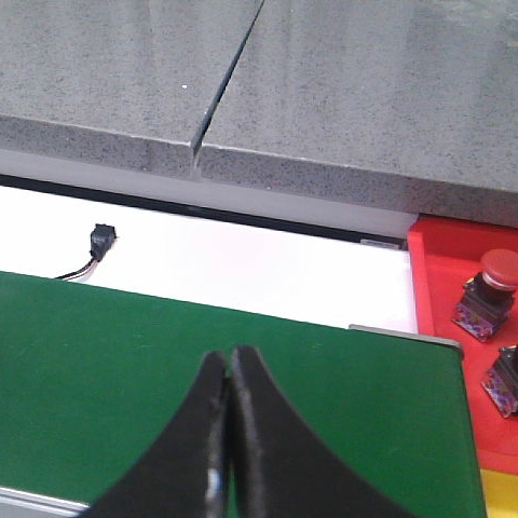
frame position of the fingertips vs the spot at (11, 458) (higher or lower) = higher
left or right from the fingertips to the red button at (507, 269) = right
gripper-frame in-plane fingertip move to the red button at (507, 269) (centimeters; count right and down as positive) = [21.2, 9.0]
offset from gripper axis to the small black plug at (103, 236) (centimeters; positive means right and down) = [-12.4, 10.0]
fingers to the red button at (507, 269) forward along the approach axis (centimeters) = 28.4
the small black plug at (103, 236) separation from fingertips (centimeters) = 41.5
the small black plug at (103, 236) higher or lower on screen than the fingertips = higher
